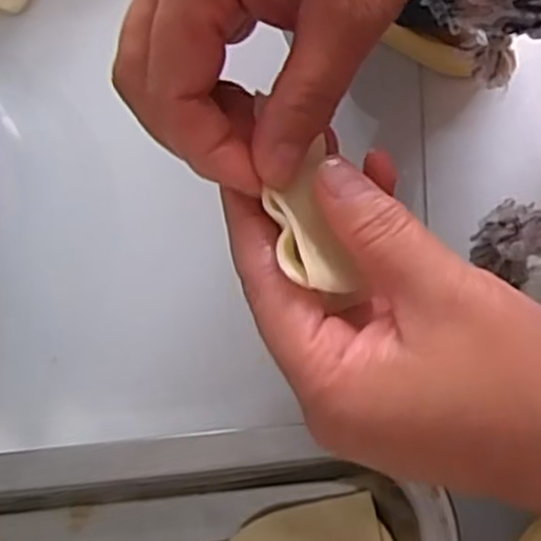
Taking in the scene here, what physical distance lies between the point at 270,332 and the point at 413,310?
0.039 m

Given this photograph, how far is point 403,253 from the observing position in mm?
203

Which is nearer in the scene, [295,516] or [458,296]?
[458,296]

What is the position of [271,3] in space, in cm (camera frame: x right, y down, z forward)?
(0.0, -7.2, 20.2)

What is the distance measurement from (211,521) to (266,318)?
12.2 centimetres

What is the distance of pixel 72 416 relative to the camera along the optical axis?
1.032 ft

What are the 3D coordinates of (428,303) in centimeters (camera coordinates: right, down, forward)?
(4.0, 0.8, 19.8)

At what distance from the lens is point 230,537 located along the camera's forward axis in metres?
0.304

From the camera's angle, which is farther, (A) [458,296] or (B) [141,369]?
(B) [141,369]

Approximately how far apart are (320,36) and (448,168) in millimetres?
526

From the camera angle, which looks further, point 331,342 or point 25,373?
point 25,373

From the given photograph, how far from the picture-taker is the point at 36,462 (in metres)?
0.278

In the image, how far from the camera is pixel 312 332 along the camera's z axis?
0.210 metres

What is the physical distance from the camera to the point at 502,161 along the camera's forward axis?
0.697m

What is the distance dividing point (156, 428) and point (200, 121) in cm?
14.3

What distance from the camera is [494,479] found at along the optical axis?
0.653 ft

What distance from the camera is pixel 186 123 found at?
20.8 centimetres

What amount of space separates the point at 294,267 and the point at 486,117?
53.6 cm

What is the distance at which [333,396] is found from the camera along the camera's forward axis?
0.202 metres

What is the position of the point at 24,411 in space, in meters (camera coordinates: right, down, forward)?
(-0.093, 0.052, 0.316)

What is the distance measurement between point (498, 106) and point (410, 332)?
545 millimetres
